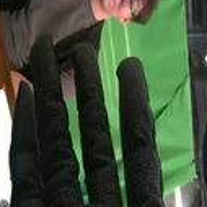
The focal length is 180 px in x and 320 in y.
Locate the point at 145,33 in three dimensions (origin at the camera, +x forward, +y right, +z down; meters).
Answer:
(1.639, 0.352, -0.330)

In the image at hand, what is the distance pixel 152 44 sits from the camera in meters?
1.659

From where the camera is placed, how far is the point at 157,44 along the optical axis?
1.669m

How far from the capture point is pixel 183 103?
5.738 feet

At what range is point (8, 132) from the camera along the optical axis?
40.2 centimetres

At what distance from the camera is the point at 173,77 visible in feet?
5.619

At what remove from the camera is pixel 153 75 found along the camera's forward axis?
5.507ft

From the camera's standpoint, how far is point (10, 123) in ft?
1.385

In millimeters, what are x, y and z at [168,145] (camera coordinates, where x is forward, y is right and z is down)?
(1737, 590, 222)

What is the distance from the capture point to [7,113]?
0.414 m

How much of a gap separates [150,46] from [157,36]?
7.3 centimetres

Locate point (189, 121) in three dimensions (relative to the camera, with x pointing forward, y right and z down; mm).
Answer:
(1769, 785, 97)

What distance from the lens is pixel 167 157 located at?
68.37 inches
